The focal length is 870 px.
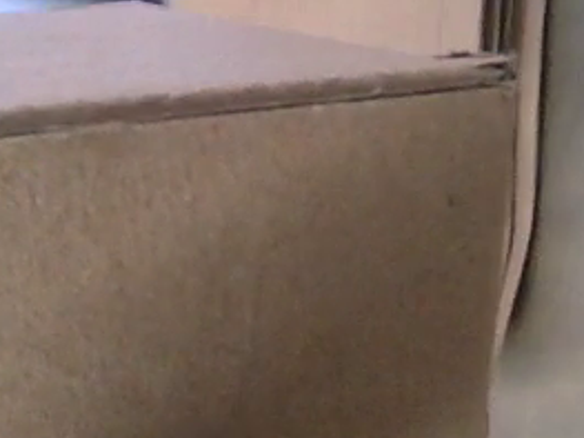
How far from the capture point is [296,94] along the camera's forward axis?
0.215 feet

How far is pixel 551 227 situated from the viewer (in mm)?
398

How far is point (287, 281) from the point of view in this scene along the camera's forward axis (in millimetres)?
68

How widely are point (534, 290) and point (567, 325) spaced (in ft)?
0.089

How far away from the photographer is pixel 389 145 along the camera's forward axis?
68 mm

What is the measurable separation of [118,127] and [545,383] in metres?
0.350

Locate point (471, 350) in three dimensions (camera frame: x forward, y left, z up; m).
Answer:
(0.074, -0.015, -0.011)

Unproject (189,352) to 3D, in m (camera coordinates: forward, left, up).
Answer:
(0.067, 0.008, -0.010)

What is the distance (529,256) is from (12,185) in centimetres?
36.9

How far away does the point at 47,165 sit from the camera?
0.199 feet

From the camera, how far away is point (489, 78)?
0.069 meters

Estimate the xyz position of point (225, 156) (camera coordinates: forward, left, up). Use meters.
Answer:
(0.064, 0.005, 0.004)

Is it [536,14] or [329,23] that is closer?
[536,14]

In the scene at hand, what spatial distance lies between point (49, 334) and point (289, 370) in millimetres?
19

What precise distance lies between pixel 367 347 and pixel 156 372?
0.057 feet

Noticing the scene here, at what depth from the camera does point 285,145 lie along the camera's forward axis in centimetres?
6.6

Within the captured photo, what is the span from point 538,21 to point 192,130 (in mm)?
391

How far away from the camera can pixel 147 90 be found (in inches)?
2.54

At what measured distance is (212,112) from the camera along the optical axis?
64 millimetres
